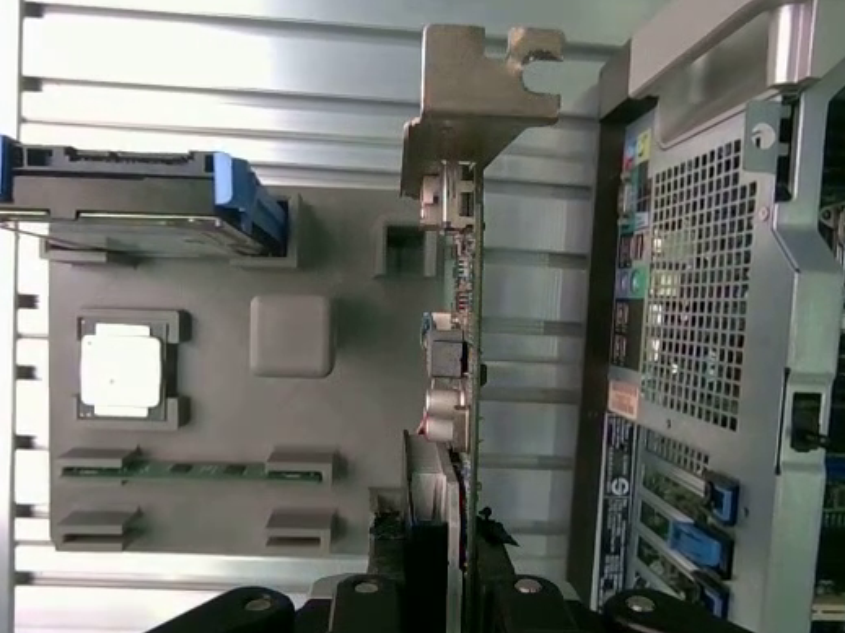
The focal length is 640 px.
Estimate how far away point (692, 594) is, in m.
0.27
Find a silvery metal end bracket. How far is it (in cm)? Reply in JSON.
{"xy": [472, 100], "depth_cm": 10.9}
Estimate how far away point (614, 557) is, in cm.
36.5
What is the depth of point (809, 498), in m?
0.21
